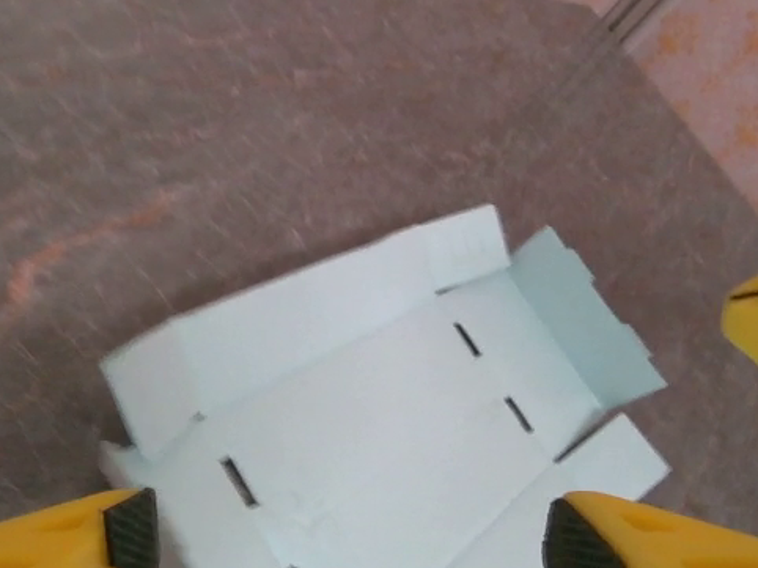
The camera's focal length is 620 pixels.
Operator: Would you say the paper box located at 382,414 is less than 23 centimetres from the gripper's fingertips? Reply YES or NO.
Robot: YES
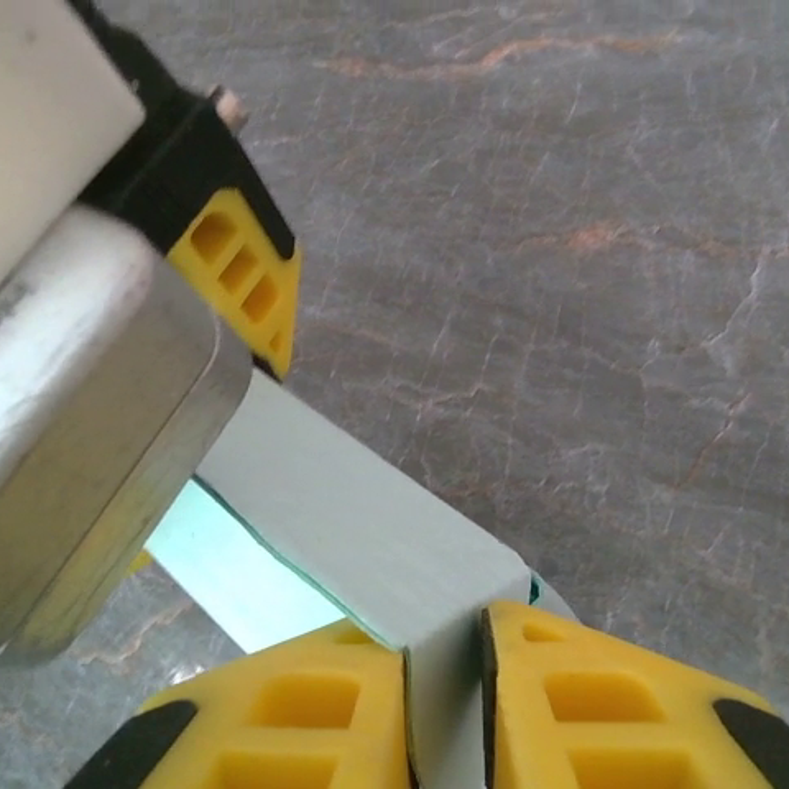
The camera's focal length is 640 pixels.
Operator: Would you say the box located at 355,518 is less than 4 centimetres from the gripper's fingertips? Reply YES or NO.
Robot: YES
